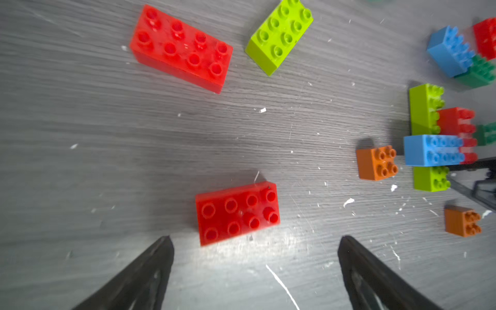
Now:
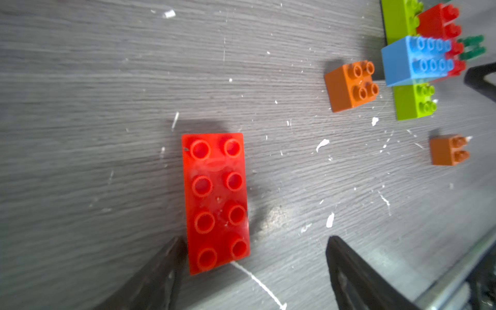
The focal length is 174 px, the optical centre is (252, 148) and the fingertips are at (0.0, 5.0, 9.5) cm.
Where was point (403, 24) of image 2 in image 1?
[425, 117]
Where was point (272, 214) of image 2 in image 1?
[306, 249]
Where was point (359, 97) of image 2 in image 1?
[381, 174]
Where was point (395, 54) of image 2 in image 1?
[414, 144]
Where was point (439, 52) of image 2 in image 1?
[452, 147]
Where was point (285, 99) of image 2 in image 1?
[325, 166]
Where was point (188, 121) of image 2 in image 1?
[263, 177]
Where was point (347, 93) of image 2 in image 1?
[372, 169]
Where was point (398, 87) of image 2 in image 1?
[416, 166]
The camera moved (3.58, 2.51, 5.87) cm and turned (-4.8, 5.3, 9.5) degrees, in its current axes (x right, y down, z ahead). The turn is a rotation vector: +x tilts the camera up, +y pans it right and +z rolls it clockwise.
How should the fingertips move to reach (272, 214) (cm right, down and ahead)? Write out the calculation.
In image 1: (306, 249)
Lens distortion: small
Corrected for the turn = (306, 249) rotated by (4.8, -5.3, -9.5) degrees = (301, 220)
Parallax in x = 301 - 272 = 29 px
Pixels from centre = 301 - 252 = 49 px
Depth = (focal length × move right - pixels from centre × move ahead) / parallax = (174 × 3.58 - 49 × 5.87) / 29 = (622.92 - 287.63) / 29 = 335.29 / 29 = 11.6 cm
Right of the camera ≈ 1.3 cm
Down from the camera ≈ 4.1 cm
Offset = (right, down, depth) - fingertips = (1.3, 4.1, 11.6) - (0.0, 5.0, 9.5) = (1.3, -0.9, 2.1) cm
Between the fingers? no
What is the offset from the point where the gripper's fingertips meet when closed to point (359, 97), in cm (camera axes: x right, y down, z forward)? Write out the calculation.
In image 1: (381, 174)
Lens distortion: small, but non-square pixels can throw off triangulation
Depth ≈ 13.2 cm
Right of the camera ≈ 8.1 cm
Down from the camera ≈ -3.7 cm
Offset = (right, down, depth) - fingertips = (8.1, -3.7, 13.2) - (0.0, 5.0, 9.5) = (8.1, -8.7, 3.7) cm
Between the fingers? no
